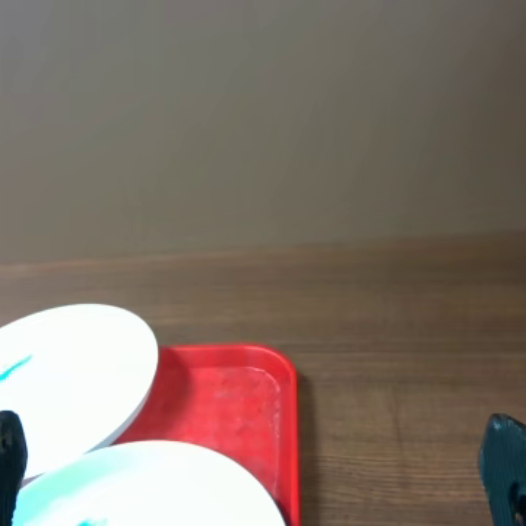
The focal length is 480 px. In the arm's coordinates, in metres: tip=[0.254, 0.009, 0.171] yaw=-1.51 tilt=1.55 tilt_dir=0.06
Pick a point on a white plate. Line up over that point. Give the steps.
White plate: pixel (40, 383)
Spot straight below the gripper: below the image
Offset right in the image ≈ -0.199 m
Offset up in the image ≈ 0.246 m
Image right, in the arm's axes = (cos(yaw), sin(yaw)) = (cos(-1.51), sin(-1.51)) = (0.061, -0.998)
Image up, in the arm's axes = (-sin(yaw), cos(yaw)) = (0.998, 0.061)
Move = offset right * image right + offset up * image up = -0.199 * (0.061, -0.998) + 0.246 * (0.998, 0.061) = (0.233, 0.214) m
Target = tip + move = (0.254, 0.009) + (0.233, 0.214) = (0.487, 0.223) m
Length of the move = sqrt(0.233^2 + 0.214^2) = 0.316 m
Lined up before the move (within 0.02 m)? 0.316 >= 0.02, so no
